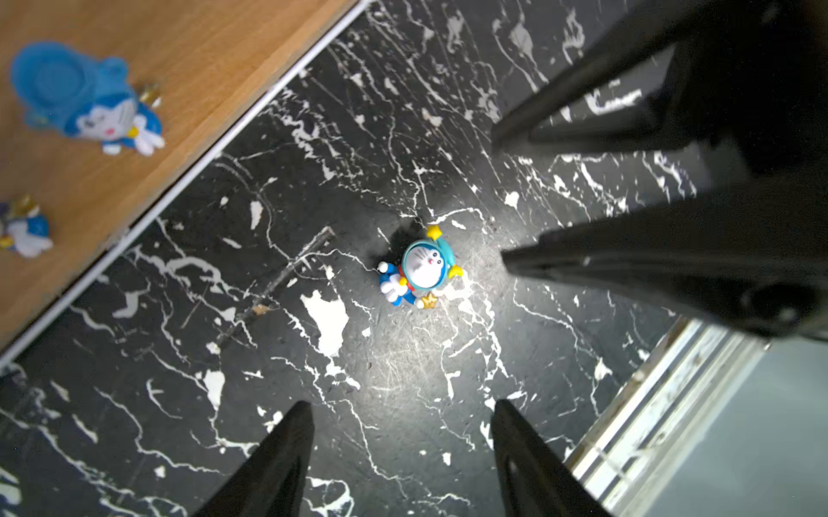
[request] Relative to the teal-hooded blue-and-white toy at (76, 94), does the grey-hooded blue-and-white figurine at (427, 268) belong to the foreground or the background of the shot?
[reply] The background
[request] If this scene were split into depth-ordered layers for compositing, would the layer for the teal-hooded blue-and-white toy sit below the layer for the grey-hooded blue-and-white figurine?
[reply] No
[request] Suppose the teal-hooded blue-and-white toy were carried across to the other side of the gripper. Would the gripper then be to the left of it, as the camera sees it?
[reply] Yes
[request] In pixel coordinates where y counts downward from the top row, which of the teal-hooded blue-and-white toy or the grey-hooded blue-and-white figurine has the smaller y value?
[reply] The teal-hooded blue-and-white toy
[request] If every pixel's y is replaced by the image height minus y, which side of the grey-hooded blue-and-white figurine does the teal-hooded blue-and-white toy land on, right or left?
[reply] Left
